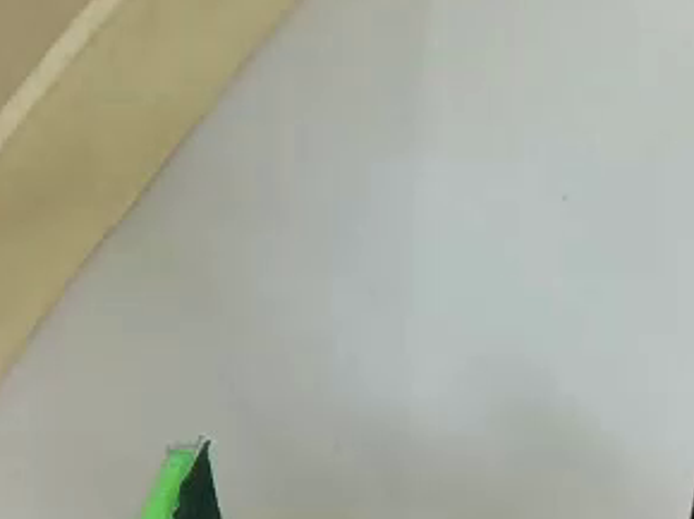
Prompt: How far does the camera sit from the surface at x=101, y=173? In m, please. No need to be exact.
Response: ~0.21 m

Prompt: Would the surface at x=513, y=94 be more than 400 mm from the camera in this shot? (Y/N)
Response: N

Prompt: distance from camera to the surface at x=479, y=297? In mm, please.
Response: ~256 mm

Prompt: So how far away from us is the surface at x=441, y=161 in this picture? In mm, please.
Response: ~261 mm

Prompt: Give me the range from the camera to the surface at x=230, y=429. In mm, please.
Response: ~250 mm

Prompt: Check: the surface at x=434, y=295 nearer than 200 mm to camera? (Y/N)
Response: N

